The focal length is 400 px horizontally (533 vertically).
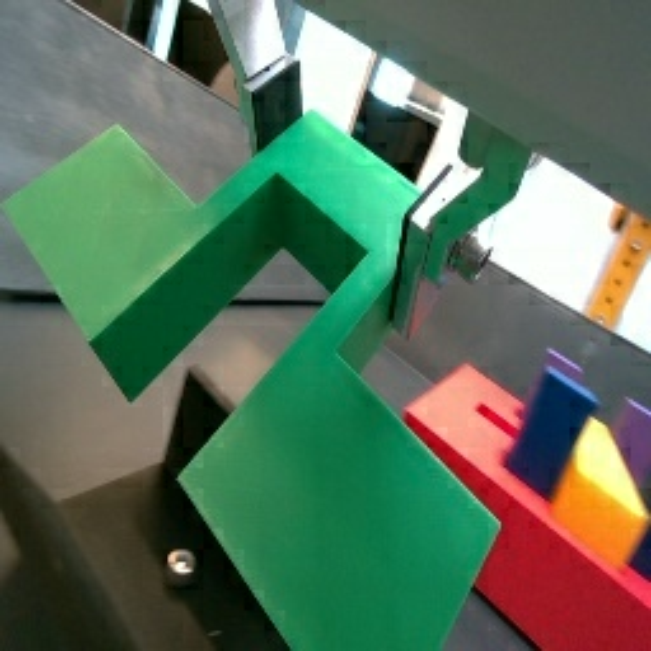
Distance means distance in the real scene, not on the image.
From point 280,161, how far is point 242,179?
1.4 centimetres

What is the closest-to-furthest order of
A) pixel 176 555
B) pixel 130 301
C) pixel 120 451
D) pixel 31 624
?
1. pixel 130 301
2. pixel 31 624
3. pixel 176 555
4. pixel 120 451

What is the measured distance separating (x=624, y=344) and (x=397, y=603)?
1.666 feet

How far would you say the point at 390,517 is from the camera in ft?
0.27

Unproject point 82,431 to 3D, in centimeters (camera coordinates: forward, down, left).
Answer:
(20.0, 4.0, 12.0)

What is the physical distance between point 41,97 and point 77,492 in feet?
0.81

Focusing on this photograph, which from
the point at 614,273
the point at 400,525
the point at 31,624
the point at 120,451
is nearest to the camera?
the point at 400,525

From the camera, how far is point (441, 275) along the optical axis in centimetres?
10.9

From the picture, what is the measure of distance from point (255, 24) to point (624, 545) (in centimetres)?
26.4

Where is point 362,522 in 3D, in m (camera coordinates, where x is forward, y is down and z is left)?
(0.083, 0.031, -0.009)

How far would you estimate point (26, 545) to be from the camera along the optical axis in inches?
4.24

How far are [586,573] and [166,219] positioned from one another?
247 mm

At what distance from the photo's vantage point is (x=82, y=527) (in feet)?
0.50

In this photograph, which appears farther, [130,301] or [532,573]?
[532,573]

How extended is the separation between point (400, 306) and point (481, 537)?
0.05 m

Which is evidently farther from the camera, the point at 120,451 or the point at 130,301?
the point at 120,451

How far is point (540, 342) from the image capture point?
49.2 centimetres

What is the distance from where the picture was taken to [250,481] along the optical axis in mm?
86

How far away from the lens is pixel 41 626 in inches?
5.07

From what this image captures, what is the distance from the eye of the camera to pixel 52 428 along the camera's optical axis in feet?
0.63

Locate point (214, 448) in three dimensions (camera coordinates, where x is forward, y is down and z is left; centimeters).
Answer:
(9.0, 2.1, 2.3)

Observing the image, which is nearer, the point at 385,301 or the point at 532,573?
the point at 385,301

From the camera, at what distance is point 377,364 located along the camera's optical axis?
50.1 cm
